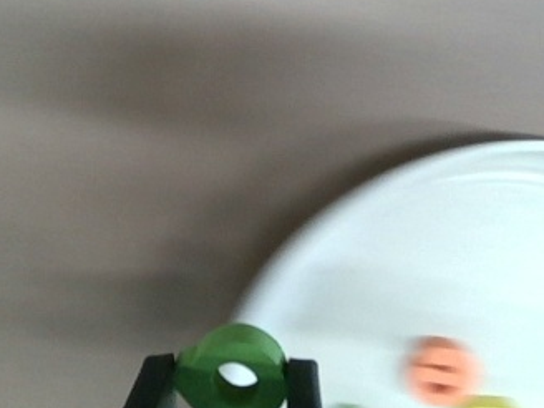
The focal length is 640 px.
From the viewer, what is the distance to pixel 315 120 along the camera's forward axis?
21.6cm

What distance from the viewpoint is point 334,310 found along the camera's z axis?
0.770 ft

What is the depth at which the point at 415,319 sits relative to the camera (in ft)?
0.785

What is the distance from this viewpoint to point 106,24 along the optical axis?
20.1 cm

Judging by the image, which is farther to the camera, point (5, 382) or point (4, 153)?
point (5, 382)

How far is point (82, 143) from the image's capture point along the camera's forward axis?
214 mm

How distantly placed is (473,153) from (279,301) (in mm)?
81

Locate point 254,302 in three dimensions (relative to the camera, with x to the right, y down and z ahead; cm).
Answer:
(-0.6, 3.3, 21.8)

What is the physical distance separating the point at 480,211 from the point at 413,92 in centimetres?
4.9

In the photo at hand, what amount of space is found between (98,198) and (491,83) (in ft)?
0.459

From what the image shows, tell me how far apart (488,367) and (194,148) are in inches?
5.51

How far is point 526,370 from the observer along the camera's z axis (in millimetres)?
251

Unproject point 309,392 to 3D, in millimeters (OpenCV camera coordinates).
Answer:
(8, 41, 143)

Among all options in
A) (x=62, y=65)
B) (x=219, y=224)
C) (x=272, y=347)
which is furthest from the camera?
(x=219, y=224)

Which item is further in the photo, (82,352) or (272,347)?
(82,352)

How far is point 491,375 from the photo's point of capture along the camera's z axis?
0.251 m

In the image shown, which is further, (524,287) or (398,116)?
(524,287)

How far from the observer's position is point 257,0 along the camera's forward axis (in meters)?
0.202

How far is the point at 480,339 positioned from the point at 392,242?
2.16 inches

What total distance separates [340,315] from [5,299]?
0.121 metres

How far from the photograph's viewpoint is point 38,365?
0.242 meters

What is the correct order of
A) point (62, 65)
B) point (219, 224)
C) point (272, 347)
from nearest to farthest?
1. point (272, 347)
2. point (62, 65)
3. point (219, 224)

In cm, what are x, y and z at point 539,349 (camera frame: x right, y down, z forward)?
(10.2, 5.5, 24.8)
